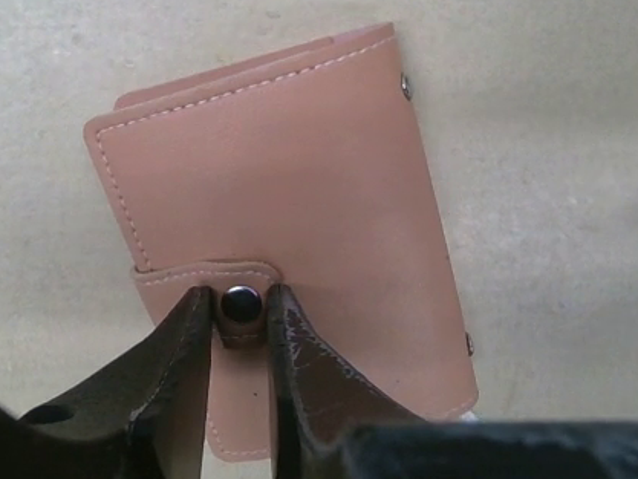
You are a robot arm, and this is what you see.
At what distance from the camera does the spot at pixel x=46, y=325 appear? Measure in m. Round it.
0.17 m

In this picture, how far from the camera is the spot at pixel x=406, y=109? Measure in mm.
142 mm

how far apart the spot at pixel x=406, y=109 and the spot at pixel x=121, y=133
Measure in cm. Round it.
7 cm

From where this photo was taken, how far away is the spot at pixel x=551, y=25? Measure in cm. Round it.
15 cm

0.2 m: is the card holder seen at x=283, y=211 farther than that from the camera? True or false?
False

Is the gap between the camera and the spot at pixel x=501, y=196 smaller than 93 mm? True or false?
False

